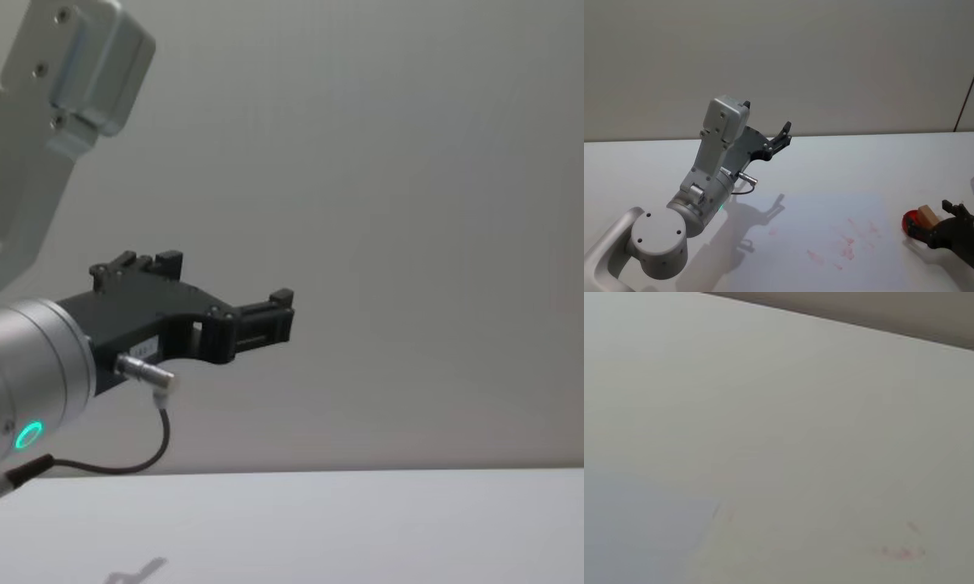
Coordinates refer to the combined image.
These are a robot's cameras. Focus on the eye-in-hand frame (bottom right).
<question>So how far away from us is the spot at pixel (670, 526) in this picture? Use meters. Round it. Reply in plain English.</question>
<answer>The spot at pixel (670, 526) has a depth from the camera of 0.25 meters.</answer>
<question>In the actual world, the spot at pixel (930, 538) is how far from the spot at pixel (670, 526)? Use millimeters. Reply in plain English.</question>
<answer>The segment joining the spot at pixel (930, 538) and the spot at pixel (670, 526) has a length of 117 millimeters.</answer>
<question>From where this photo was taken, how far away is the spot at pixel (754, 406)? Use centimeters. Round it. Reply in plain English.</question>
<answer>The camera sees the spot at pixel (754, 406) at a depth of 32 centimeters.</answer>
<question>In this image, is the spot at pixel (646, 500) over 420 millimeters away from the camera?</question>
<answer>no</answer>
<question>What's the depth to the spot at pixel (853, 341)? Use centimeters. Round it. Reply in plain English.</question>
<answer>In camera coordinates, the spot at pixel (853, 341) has a depth of 38 centimeters.</answer>
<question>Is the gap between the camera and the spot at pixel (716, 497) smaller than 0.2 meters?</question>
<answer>no</answer>
